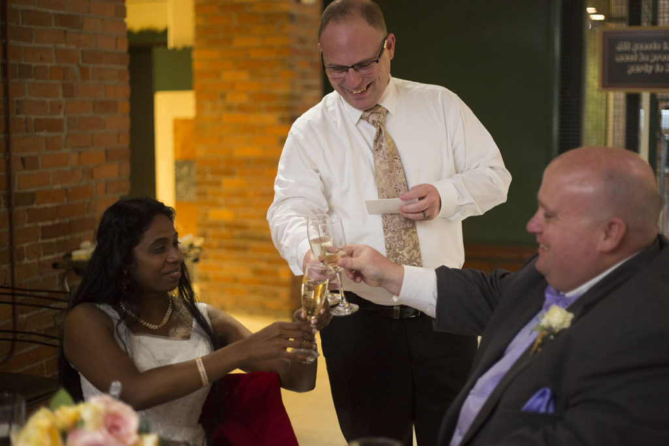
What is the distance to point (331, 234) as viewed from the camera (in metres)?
2.30

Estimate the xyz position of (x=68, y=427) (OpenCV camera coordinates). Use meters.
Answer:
(-0.40, 0.31, 1.17)

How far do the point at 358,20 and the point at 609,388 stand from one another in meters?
1.58

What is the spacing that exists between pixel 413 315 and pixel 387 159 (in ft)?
1.87

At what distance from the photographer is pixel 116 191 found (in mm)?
4227

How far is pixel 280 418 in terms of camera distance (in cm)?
234

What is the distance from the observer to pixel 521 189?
5.18 meters

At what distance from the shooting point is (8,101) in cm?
355

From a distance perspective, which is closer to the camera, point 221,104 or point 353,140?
point 353,140

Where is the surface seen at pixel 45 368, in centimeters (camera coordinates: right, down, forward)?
(-145, 73, 388)

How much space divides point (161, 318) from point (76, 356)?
1.03 feet

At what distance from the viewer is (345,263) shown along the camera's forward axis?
2.34m

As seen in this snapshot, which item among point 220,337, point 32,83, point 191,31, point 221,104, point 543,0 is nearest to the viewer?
point 220,337

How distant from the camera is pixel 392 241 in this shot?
9.04ft

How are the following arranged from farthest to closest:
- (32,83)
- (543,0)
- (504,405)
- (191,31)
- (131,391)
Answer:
(191,31) > (543,0) > (32,83) > (131,391) > (504,405)

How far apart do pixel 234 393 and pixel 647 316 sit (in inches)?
51.2

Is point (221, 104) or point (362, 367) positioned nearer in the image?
point (362, 367)

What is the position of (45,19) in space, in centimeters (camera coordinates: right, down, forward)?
(-139, -98, 373)

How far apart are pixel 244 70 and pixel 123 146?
1758 millimetres

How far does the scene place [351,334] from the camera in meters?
2.79

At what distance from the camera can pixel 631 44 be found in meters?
4.83

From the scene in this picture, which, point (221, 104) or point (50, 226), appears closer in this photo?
point (50, 226)

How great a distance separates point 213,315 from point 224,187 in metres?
3.43
